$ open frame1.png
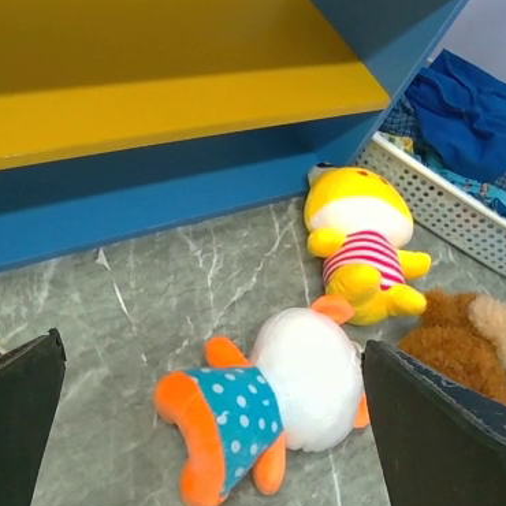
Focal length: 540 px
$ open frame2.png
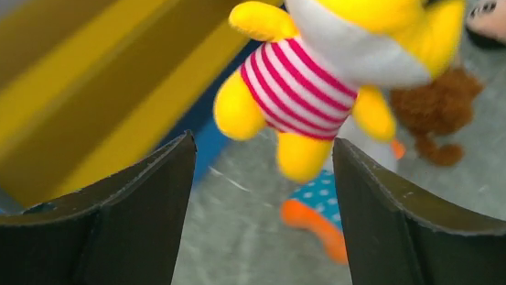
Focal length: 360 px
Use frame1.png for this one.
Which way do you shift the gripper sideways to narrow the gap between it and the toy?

right

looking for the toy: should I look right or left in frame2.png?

right

